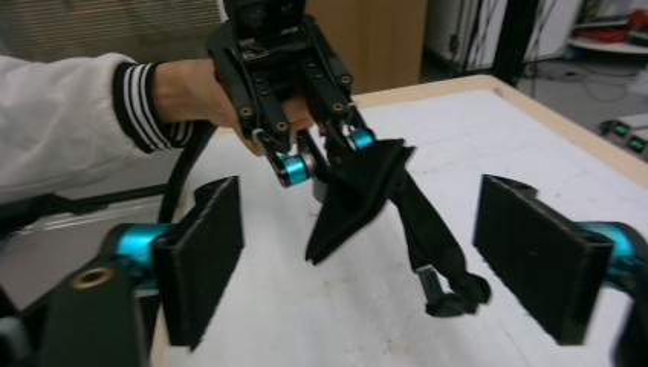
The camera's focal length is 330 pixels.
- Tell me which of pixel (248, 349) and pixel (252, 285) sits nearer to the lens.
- pixel (248, 349)
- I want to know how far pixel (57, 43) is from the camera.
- 181.6 centimetres
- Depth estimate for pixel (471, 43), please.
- 119.9 centimetres
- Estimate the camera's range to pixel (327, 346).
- 25.4 centimetres
